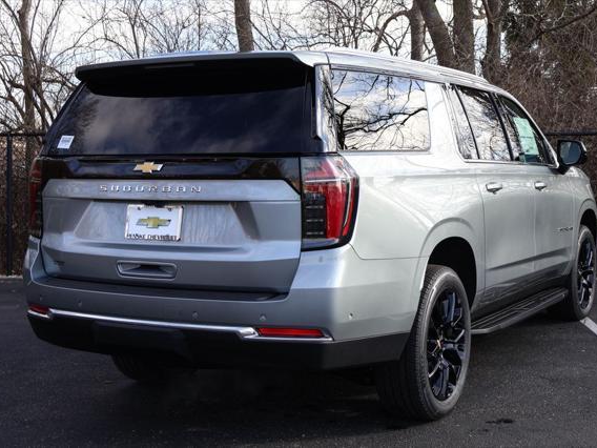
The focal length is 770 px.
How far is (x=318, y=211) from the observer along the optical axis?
3202mm

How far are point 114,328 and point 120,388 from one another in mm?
1390

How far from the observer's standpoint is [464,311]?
4195mm

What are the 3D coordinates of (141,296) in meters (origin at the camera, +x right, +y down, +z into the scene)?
(-0.69, 0.32, 3.40)

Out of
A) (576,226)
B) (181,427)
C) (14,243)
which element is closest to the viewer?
(181,427)

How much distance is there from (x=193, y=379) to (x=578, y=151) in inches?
131

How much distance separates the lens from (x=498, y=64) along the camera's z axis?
1165 centimetres

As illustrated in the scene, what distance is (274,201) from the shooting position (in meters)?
3.23

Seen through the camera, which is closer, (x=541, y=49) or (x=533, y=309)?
(x=533, y=309)

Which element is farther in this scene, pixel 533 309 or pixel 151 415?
pixel 533 309

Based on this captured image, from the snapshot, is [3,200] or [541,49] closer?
[3,200]

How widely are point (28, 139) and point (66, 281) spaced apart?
21.5ft

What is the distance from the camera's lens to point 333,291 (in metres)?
3.17

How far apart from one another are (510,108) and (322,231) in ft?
9.13

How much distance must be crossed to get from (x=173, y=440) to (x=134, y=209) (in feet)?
3.77

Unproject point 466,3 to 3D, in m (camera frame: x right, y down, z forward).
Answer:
(2.95, -3.87, 13.46)

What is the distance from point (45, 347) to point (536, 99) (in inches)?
278

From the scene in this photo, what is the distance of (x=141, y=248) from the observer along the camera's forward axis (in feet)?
11.3

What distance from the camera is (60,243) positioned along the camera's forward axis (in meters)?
3.72

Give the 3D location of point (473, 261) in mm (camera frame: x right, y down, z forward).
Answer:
(995, 212, 4358)

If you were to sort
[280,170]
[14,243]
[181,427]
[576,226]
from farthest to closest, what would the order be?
[14,243], [576,226], [181,427], [280,170]

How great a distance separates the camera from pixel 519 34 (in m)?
13.9

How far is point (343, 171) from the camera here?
327cm
